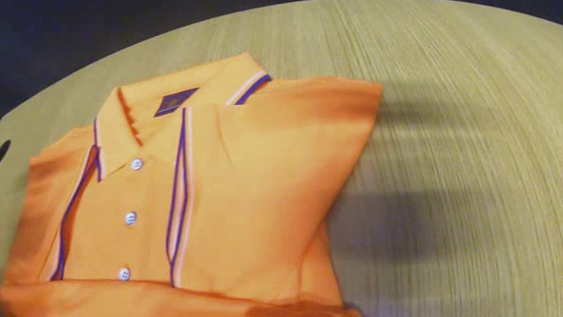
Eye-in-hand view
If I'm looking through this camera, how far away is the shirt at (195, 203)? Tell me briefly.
16.8 cm, roughly.
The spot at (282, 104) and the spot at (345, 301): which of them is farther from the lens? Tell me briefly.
the spot at (282, 104)
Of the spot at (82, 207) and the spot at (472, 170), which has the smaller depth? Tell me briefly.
Pretty sure it's the spot at (472, 170).
